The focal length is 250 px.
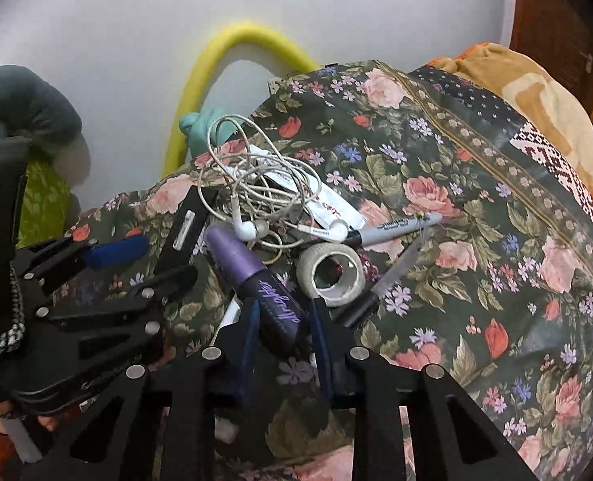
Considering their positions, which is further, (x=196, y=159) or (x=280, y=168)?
(x=196, y=159)

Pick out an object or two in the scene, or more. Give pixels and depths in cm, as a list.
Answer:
- tape roll [331,274]: 16.3 cm
- purple tube [260,285]: 12.6 cm
- marker [394,228]: 17.9 cm

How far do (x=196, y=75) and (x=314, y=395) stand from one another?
2.600 ft

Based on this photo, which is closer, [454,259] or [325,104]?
[454,259]

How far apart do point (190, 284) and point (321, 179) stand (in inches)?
4.91

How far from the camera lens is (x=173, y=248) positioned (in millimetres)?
163

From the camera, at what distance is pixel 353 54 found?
81.6 centimetres

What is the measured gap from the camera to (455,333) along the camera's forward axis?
0.383ft

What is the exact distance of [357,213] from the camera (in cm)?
17.8

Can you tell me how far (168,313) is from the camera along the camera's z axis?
15.1 cm

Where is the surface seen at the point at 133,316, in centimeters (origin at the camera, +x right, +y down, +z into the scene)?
(-7.8, 3.7, 9.7)

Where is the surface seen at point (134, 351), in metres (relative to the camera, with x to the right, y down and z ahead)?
(-0.065, 0.045, 0.079)

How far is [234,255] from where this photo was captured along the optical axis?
139mm

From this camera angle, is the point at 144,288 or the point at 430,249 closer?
the point at 144,288

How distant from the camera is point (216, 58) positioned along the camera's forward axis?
1.835ft

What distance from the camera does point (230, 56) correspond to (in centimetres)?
60.2

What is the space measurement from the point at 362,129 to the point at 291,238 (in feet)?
0.472

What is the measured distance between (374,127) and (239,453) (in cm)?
29.2
